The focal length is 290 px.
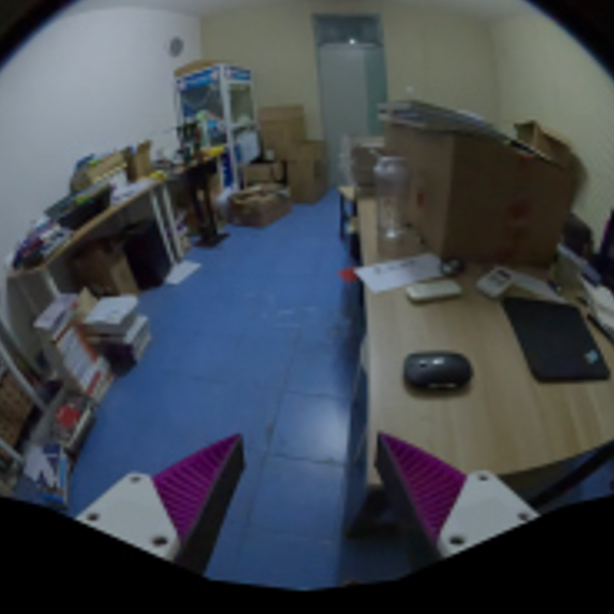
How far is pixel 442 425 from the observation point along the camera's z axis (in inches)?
12.46

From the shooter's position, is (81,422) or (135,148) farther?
(135,148)

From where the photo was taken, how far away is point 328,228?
2.576 metres

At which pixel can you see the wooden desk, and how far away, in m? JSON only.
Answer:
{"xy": [465, 422], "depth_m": 0.315}

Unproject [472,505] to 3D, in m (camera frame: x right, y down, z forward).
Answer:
(0.059, 0.069, 0.072)

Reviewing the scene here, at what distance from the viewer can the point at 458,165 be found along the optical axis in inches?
19.04

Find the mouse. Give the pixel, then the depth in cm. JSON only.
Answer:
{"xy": [435, 372], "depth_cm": 35.5}

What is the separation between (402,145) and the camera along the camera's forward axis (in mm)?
719

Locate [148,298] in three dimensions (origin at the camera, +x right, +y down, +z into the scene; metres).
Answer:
(-1.145, -0.076, 1.897)

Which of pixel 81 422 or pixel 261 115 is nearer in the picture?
pixel 81 422

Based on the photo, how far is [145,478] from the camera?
91 millimetres

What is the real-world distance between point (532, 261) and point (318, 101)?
3.444 metres

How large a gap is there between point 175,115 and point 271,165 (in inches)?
52.96

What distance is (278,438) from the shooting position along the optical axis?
105.5 cm

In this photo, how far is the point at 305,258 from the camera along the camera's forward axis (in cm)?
216.5

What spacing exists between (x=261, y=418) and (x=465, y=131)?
118.6 cm

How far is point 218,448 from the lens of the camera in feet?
0.430

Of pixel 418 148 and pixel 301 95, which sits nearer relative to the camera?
pixel 418 148

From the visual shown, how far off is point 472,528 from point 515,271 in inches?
29.14
